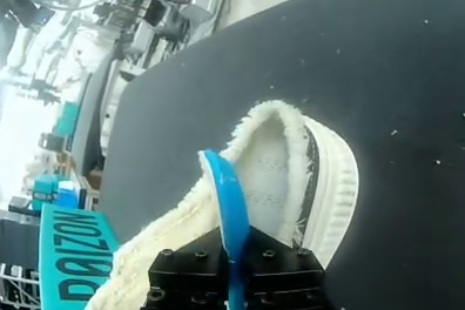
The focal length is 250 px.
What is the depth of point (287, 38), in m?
0.204
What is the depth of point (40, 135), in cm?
352.3
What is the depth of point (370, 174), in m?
0.129
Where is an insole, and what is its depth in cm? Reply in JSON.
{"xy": [227, 203], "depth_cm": 10.5}
